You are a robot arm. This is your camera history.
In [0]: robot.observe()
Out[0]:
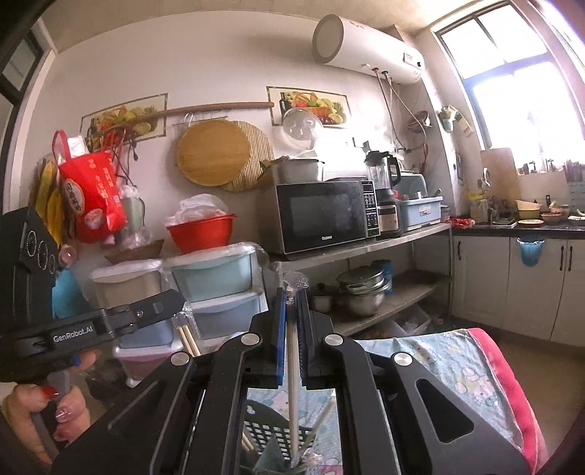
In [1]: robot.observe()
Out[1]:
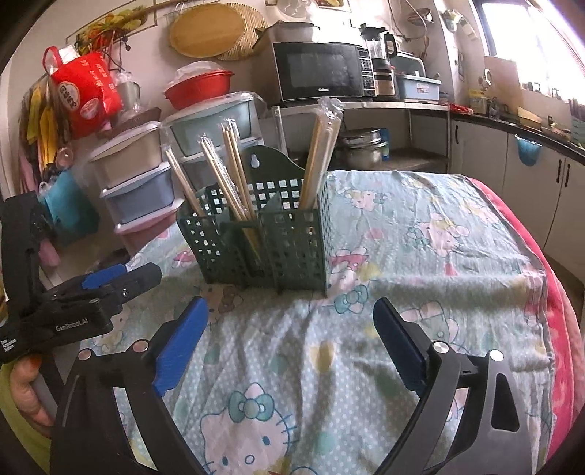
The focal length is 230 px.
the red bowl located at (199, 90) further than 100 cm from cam no
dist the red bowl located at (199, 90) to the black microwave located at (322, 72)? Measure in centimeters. ~47.2 cm
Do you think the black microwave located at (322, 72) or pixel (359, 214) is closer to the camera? pixel (359, 214)
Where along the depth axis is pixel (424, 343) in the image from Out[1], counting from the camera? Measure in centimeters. ~6.8 cm
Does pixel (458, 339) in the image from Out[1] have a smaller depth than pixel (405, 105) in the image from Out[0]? yes
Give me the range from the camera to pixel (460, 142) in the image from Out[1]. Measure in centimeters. ~101.9 cm
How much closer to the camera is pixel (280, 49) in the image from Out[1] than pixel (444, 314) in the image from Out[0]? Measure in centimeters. 57.3 cm
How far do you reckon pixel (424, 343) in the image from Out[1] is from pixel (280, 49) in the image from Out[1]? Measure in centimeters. ~91.2 cm
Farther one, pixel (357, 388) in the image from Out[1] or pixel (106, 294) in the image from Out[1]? pixel (357, 388) in the image from Out[1]
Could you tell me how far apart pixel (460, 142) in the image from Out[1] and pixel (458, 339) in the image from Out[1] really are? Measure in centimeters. ~145.2 cm
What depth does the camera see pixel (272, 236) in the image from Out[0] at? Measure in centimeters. ~88.6 cm
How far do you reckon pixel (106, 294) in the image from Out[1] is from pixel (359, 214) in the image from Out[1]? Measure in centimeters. ~37.8 cm
